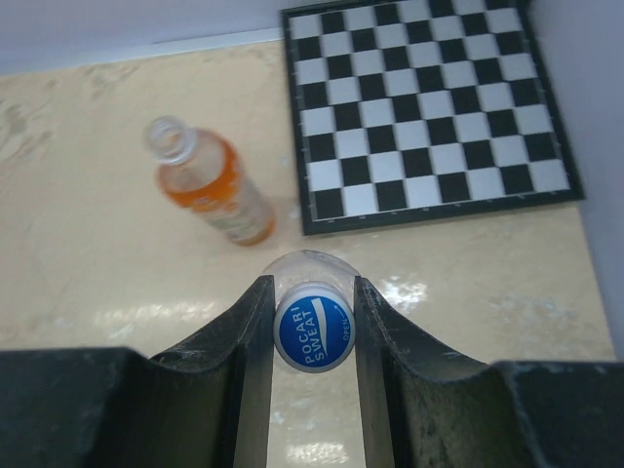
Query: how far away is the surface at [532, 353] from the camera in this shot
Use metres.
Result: 0.404 metres
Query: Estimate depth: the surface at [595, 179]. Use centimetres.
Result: 42.6 centimetres
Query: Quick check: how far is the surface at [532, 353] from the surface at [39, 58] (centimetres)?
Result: 74.5 centimetres
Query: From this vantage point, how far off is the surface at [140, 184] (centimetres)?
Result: 48.3 centimetres
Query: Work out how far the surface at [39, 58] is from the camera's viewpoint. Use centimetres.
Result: 54.1 centimetres
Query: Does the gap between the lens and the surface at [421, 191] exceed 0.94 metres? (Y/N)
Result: N
